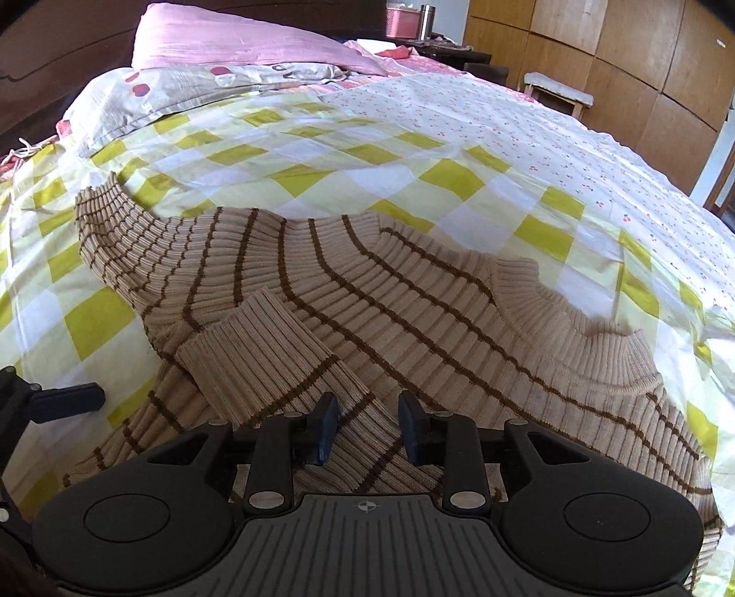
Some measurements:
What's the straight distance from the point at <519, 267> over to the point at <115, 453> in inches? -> 11.3
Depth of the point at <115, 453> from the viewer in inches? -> 5.4
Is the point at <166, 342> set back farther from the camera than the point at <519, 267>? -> nope
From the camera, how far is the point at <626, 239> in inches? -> 13.0
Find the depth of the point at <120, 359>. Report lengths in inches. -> 7.2
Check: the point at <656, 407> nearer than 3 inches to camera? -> nope
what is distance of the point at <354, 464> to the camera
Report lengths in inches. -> 5.8
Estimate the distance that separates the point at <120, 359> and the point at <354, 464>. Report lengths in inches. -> 6.5
